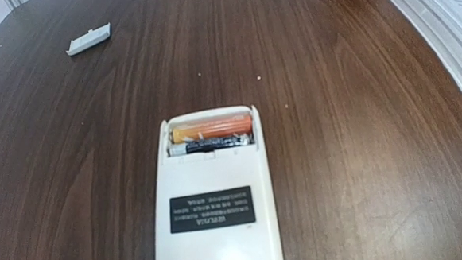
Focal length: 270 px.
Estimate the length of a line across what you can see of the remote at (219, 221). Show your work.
True size ≈ 5.3 cm
Endpoints: (155, 224), (277, 219)
Apparent size = √((277 − 155)² + (224 − 219)²) = 122 px
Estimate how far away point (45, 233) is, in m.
0.134
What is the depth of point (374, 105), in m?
0.151
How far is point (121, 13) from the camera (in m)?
0.263
